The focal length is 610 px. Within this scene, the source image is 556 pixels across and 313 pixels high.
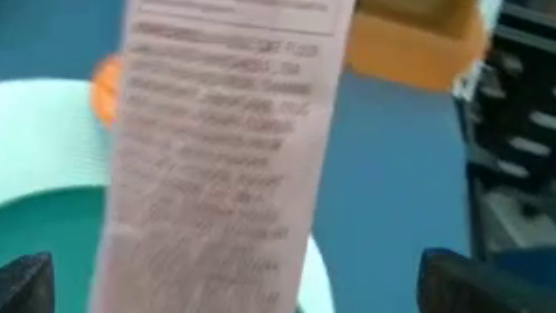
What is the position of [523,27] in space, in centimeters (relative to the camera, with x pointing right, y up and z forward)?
(27.6, 14.8, 76.3)

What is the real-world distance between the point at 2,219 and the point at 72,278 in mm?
61

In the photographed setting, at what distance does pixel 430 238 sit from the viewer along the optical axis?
53.5 centimetres

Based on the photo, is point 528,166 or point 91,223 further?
point 528,166

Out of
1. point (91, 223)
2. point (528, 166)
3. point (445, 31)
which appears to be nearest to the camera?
point (91, 223)

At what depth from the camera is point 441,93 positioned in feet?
2.212

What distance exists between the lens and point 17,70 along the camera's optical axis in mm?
515

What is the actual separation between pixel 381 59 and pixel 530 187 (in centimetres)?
35.4

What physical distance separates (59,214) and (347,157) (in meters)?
0.275

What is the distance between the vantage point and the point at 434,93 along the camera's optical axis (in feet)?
2.211

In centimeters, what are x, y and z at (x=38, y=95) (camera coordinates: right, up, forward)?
(-20.6, 5.3, 50.2)

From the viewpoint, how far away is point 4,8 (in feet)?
1.853

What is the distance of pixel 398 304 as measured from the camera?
475mm

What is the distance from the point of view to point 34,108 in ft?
1.611

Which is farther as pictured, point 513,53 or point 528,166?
point 528,166

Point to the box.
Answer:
(228,153)

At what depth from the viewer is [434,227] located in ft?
1.788

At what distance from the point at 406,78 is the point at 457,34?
0.073 m
